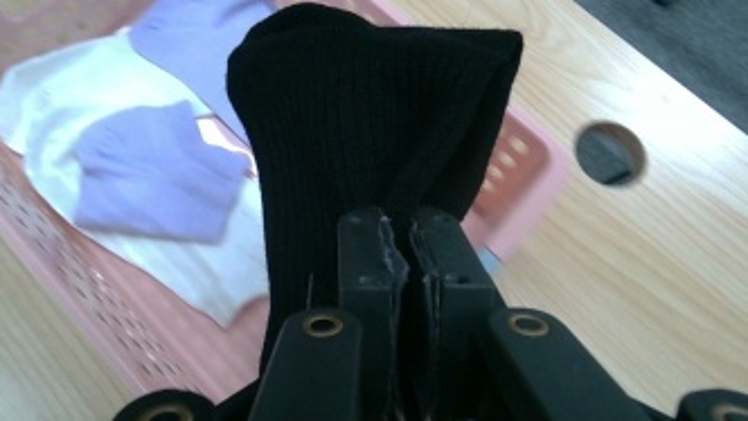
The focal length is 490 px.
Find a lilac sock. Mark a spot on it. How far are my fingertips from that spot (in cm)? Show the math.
Where the fingertips would meet: at (389, 246), depth ≈ 11.2 cm
Lilac sock: at (161, 183), depth ≈ 28.9 cm
Forward = object depth − fingertip depth = 28.9 − 11.2 = 17.7 cm
Right of the fingertips ≈ -12.1 cm
Down from the fingertips ≈ -2.7 cm
Distance = √(forward² + right² + down²) = √(17.7² + (-12.1)² + (-2.7)²) = 21.6 cm
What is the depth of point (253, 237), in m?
0.290
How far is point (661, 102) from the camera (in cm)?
34.4
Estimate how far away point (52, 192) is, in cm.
28.5
